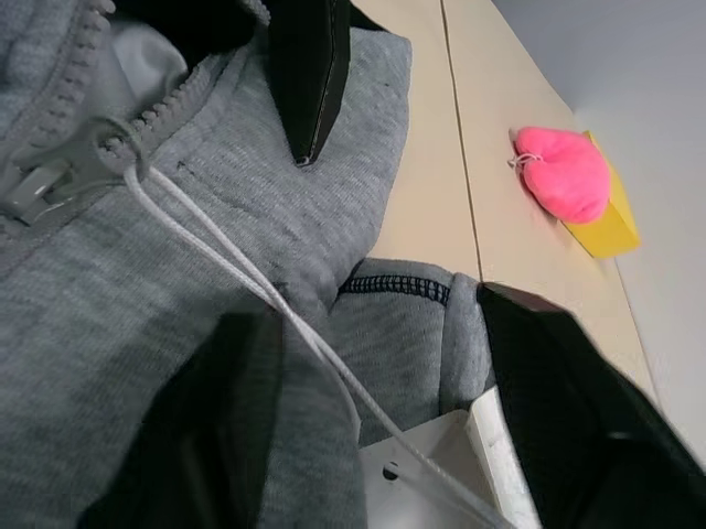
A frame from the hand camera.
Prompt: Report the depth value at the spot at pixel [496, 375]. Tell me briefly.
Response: The depth is 94 millimeters.

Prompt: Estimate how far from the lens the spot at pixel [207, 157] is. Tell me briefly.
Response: It's about 114 millimeters away.

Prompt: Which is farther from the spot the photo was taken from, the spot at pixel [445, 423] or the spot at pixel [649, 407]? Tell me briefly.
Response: The spot at pixel [445, 423] is further.

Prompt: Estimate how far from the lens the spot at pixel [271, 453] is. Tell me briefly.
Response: Looks like 89 millimeters.

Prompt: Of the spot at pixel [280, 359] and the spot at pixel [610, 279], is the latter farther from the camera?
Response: Yes.

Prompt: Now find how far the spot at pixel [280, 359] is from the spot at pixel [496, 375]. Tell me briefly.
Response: My estimate is 47 millimeters.

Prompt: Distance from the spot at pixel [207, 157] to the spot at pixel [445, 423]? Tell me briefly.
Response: Just about 94 millimeters.

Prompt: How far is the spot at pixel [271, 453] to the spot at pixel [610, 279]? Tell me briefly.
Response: Close to 498 millimeters.

